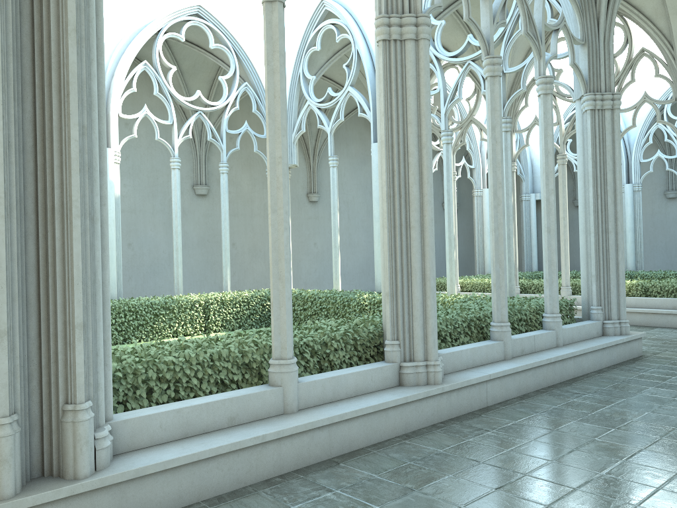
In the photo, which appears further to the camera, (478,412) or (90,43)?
(478,412)

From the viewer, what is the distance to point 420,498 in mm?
3962

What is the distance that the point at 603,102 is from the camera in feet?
29.4

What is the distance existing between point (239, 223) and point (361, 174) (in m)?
6.10

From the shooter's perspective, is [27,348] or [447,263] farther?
[447,263]

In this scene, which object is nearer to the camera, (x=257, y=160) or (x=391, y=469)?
(x=391, y=469)

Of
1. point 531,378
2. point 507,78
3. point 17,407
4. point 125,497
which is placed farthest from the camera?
point 507,78

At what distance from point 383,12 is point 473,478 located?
4.45 metres

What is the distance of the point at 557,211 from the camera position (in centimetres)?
2793

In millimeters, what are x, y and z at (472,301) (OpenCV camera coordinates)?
(2210, 791, 9680)

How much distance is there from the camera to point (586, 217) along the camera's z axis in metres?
9.26

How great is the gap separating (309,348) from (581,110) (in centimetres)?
638

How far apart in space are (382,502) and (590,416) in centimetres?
293

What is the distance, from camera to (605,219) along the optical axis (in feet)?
29.5

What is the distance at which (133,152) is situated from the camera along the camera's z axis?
17.1m

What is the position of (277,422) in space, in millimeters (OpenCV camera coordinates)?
(-483, 1328, 4629)

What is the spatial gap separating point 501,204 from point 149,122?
13254 millimetres

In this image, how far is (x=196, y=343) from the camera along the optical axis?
5.25 metres

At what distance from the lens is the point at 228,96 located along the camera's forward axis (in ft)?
47.8

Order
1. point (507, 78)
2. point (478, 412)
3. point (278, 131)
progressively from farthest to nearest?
point (507, 78) → point (478, 412) → point (278, 131)

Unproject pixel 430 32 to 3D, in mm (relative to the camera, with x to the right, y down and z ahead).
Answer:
(931, -2240, 5920)

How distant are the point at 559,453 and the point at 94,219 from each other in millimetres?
3981

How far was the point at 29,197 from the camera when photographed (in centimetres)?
357
